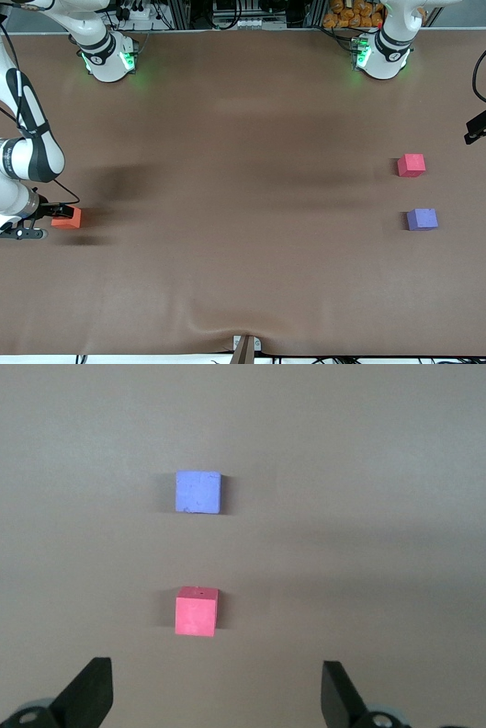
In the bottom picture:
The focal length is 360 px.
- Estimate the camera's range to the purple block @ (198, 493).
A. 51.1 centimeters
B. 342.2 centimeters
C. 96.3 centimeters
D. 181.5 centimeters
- A
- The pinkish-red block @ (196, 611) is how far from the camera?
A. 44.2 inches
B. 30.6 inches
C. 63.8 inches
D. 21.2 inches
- D
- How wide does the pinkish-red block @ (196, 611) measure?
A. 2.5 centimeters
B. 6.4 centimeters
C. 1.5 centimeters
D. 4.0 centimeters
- B
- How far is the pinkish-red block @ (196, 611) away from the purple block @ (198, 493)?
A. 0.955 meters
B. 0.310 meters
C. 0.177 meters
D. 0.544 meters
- C
